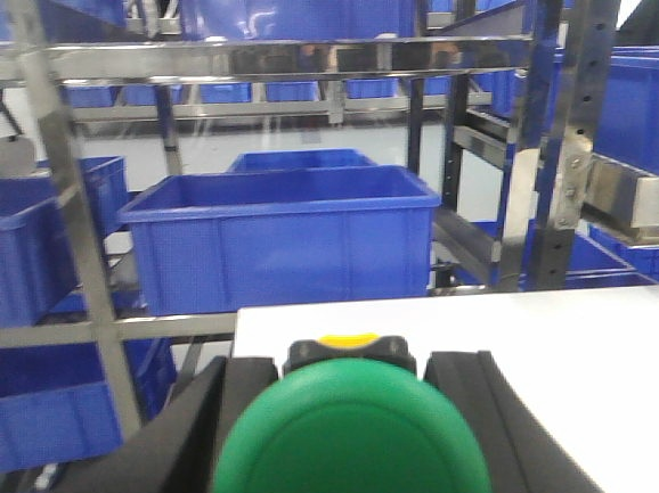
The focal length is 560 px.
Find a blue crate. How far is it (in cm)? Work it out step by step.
Pixel: (226, 241)
Edge pixels: (135, 247), (430, 232)
Span in pixels = sqrt((430 - 135)**2 + (247 - 232)**2) = 295 px
Actual span ~ 43.9 cm
Distance from the camera = focal length * actual span / span in pixels = 560 * 43.9 / 295 = 83.3 cm
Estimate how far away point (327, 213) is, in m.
0.828
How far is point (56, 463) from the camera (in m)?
1.165
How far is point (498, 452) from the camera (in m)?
0.086
